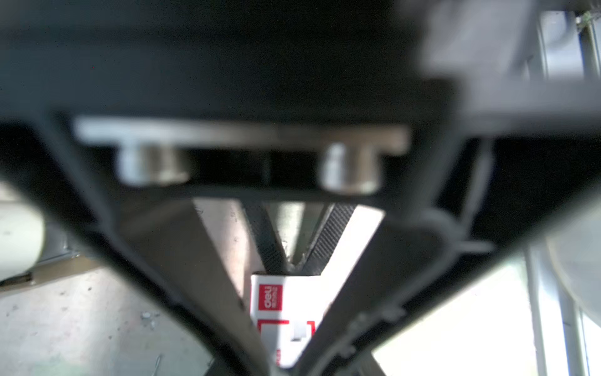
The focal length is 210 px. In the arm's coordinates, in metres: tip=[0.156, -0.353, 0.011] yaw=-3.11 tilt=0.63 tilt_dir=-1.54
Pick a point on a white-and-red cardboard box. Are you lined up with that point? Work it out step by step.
White-and-red cardboard box: at (286, 292)
Spot straight below the gripper: (290, 327)
Gap right in the picture ≈ -0.002 m
Gap up in the picture ≈ 0.016 m
Picture right, in the arm's axes = (cos(yaw), sin(yaw)) = (cos(-3.11), sin(-3.11)) = (-1.000, -0.032)
Picture up, in the arm's axes = (-sin(yaw), cos(yaw)) = (0.032, -1.000)
Move = gap right × picture right + gap up × picture up = -0.002 × (-1.000, -0.032) + 0.016 × (0.032, -1.000) = (0.003, -0.016) m
Target = tip + move = (0.156, -0.353) + (0.003, -0.016) = (0.159, -0.369) m
Length of the move = √(0.003² + (-0.016)²) = 0.016 m
Lined up (within 0.02 m)? 0.016 < 0.02, so yes
